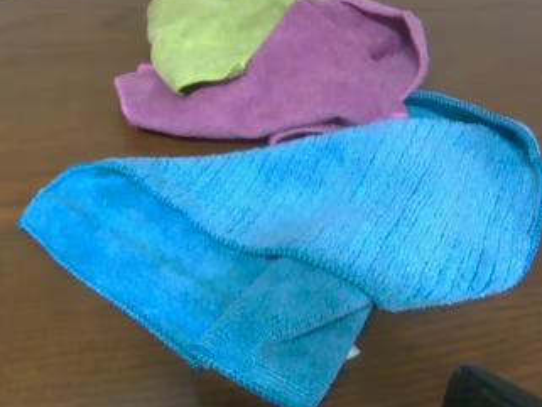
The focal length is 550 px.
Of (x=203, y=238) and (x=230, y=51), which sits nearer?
(x=203, y=238)

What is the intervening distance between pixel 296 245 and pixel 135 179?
3.97 inches

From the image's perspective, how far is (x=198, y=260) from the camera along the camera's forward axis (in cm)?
29.1

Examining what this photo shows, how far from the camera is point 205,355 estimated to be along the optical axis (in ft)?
0.804

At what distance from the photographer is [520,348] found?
0.918 ft

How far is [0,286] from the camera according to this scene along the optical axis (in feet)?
0.878

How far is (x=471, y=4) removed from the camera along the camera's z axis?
1.841ft

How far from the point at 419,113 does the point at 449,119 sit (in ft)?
0.061

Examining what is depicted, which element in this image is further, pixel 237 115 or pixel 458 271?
pixel 237 115

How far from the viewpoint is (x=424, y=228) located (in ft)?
0.991

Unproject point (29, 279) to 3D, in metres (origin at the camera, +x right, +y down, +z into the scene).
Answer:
(-0.128, 0.041, 0.274)

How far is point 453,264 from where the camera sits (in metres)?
0.291

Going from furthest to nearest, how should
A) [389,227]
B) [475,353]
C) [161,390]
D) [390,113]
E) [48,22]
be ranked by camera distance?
[48,22], [390,113], [389,227], [475,353], [161,390]

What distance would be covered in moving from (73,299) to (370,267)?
0.485ft

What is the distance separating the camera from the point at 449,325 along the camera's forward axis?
11.20 inches

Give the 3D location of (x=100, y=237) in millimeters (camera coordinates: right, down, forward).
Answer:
(-95, 19, 295)

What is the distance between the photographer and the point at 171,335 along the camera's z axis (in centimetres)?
25.7

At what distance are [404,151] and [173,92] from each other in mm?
152

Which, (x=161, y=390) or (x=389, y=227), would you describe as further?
(x=389, y=227)

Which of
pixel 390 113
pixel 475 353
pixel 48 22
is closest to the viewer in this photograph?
pixel 475 353

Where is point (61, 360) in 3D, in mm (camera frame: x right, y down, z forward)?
(-97, 74, 243)

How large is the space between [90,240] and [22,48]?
0.248 metres

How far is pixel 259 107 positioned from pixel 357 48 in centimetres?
7.9
